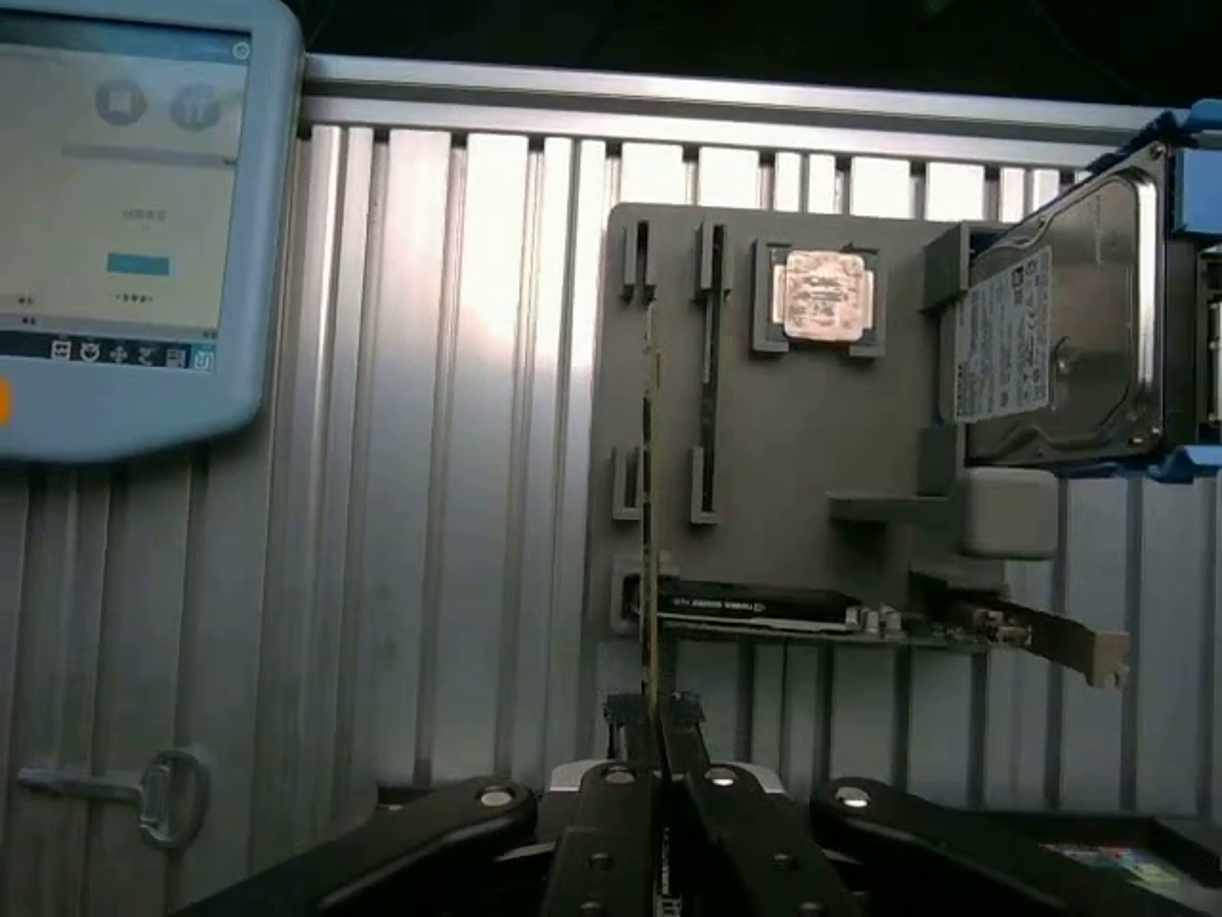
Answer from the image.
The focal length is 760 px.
If the hard drive were stacked directly on top of the square silver processor chip at pixel (829, 285), which way would the hard drive have to shift sideways in the image: right or left?
(1) left
(2) right
Answer: 1
Asked which side of the hard drive the square silver processor chip at pixel (829, 285) is on, which answer would be a lie, left or right?
(1) left
(2) right
Answer: 2
